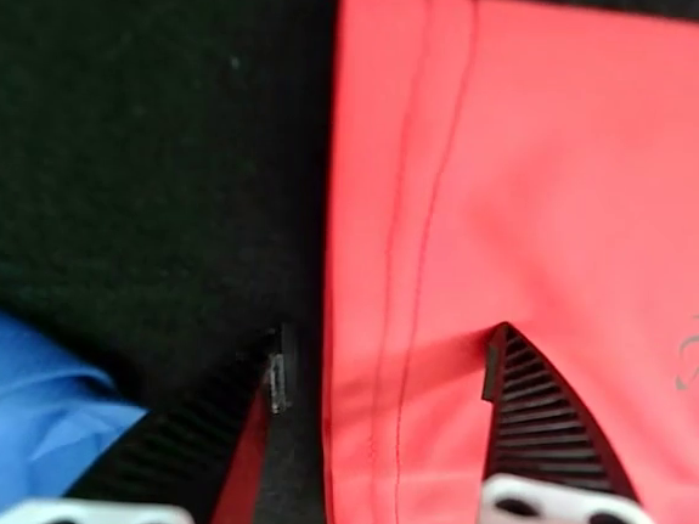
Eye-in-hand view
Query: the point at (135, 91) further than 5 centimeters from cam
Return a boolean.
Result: true
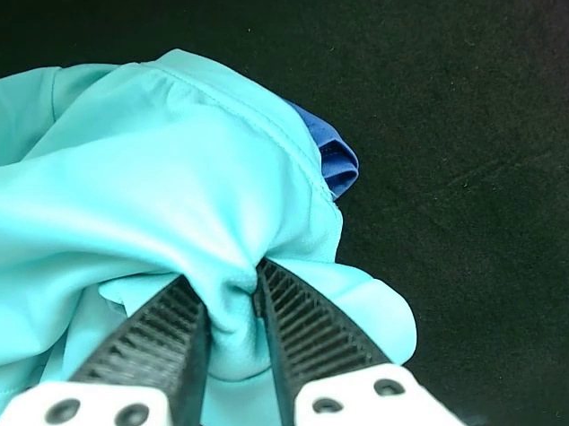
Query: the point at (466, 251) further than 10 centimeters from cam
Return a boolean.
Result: true
